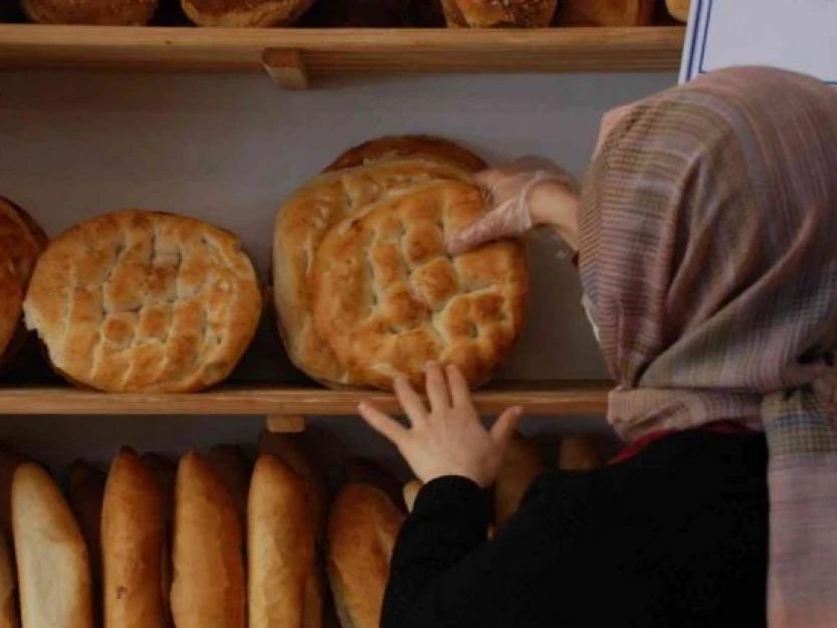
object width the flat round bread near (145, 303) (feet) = 0.9
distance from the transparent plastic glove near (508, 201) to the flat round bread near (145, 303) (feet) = 1.4
